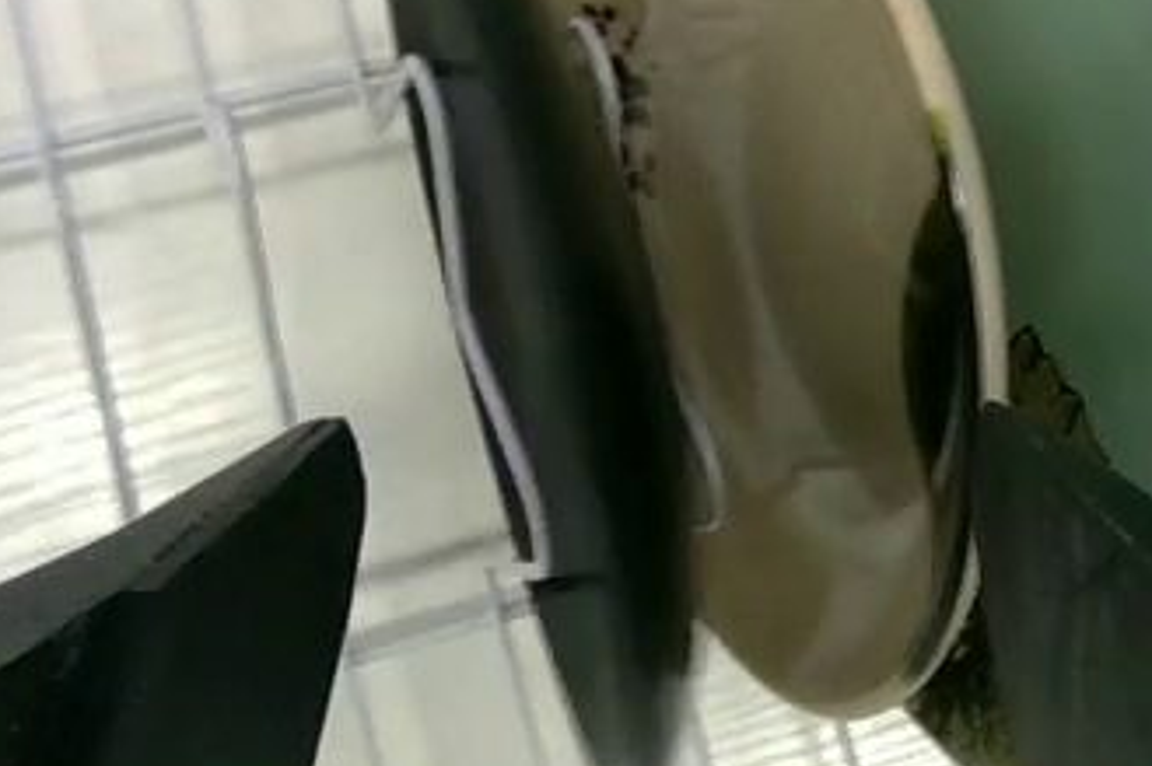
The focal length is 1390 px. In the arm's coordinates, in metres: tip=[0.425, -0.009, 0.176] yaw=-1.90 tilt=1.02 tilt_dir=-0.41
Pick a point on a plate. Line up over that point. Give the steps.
Plate: pixel (796, 131)
Spot straight below the gripper: (606, 456)
Gap right in the image ≈ 0.022 m
Gap up in the image ≈ 0.044 m
Image right, in the arm's axes = (cos(yaw), sin(yaw)) = (cos(-1.90), sin(-1.90)) = (-0.323, -0.946)
Image up, in the arm's axes = (-sin(yaw), cos(yaw)) = (0.946, -0.323)
Move = gap right · image right + gap up · image up = 0.022 · (-0.323, -0.946) + 0.044 · (0.946, -0.323) = (0.035, -0.035) m
Target = tip + move = (0.425, -0.009) + (0.035, -0.035) = (0.460, -0.044) m
Distance to move = √(0.035² + (-0.035)²) = 0.049 m
Lined up to begin with (within 0.02 m)? 0.049 ≥ 0.02, so no
